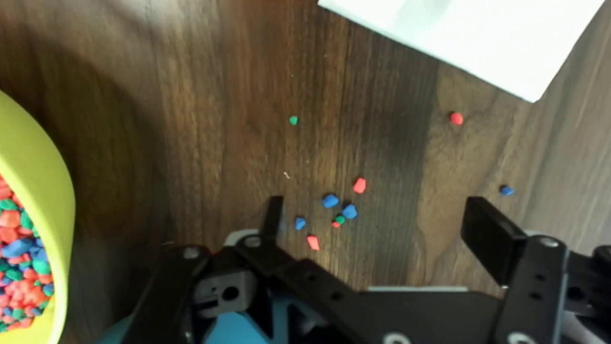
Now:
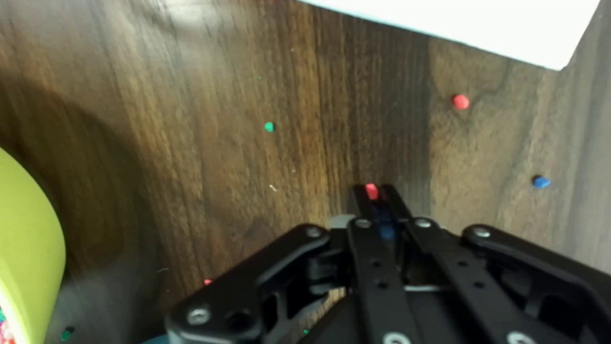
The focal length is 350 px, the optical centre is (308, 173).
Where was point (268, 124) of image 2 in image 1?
[293, 118]
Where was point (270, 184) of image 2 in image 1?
[284, 171]
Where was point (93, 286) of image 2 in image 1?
[93, 255]
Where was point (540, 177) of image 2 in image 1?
[506, 186]
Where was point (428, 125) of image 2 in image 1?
[427, 135]
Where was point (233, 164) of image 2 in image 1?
[254, 150]
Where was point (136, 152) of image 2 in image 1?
[162, 129]
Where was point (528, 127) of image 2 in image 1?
[503, 145]
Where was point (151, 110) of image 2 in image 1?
[185, 92]
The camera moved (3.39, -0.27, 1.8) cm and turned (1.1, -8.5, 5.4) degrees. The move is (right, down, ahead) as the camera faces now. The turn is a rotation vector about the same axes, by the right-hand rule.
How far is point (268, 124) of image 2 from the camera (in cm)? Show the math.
Match in image 1: (293, 118)
Lens distortion: small
With the camera's turn undone = (293, 118) rotated by (-1.1, 8.5, -5.4) degrees = (340, 124)
Shift in x = 340 - 268 = 72 px
Pixels from centre = 340 - 308 = 32 px
Depth = (focal length * move right - pixels from centre * move ahead) / shift = (350 * 3.39 - 32 * 1.8) / 72 = (1186.5 - 57.6) / 72 = 1128.9 / 72 = 15.7 cm
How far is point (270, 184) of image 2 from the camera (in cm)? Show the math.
Match in image 1: (284, 171)
Lens distortion: small
With the camera's turn undone = (284, 171) rotated by (-1.1, 8.5, -5.4) degrees = (336, 178)
Shift in x = 336 - 270 = 66 px
Pixels from centre = 336 - 308 = 28 px
Depth = (focal length * move right - pixels from centre * move ahead) / shift = (350 * 3.39 - 28 * 1.8) / 66 = (1186.5 - 50.4) / 66 = 1136.1 / 66 = 17.2 cm
